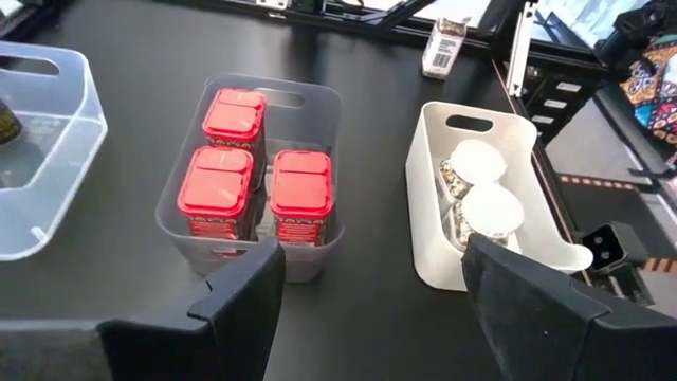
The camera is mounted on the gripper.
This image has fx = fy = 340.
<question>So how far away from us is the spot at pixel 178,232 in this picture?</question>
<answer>26.1 cm.</answer>
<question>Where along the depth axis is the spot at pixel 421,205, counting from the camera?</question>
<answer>34.6 cm.</answer>
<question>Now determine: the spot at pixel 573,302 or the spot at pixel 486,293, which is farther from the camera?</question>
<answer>The spot at pixel 486,293.</answer>
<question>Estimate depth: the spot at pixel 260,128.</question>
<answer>33.5 cm.</answer>
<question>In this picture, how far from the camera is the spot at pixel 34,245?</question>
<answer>28.9 cm.</answer>
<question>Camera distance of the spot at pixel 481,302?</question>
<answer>9.3 cm.</answer>
